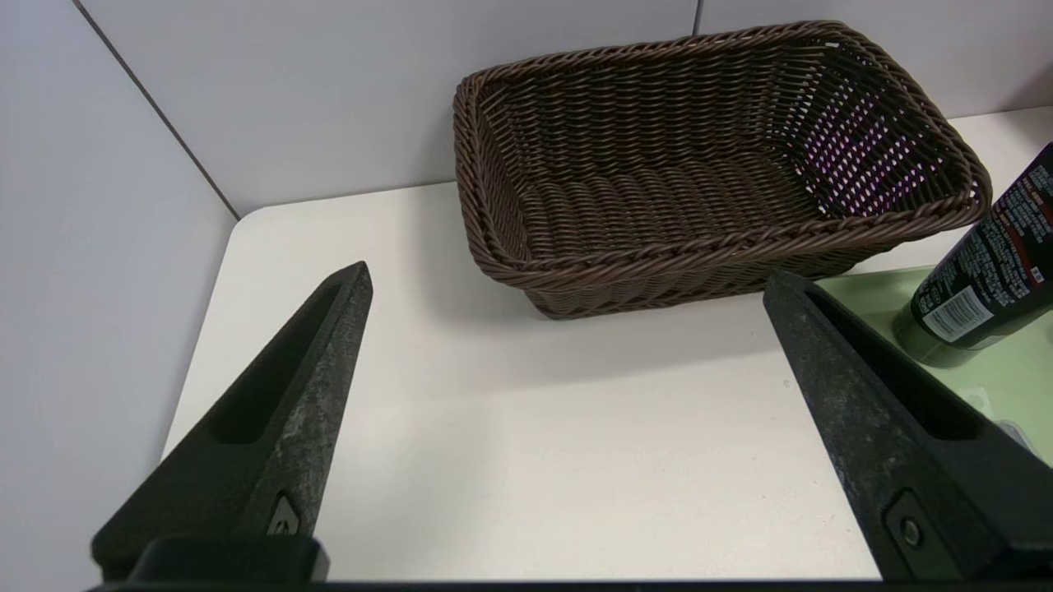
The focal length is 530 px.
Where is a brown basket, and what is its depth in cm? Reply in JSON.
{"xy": [708, 164], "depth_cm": 44.4}
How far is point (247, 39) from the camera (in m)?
0.362
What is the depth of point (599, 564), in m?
0.288
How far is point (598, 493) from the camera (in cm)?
30.9
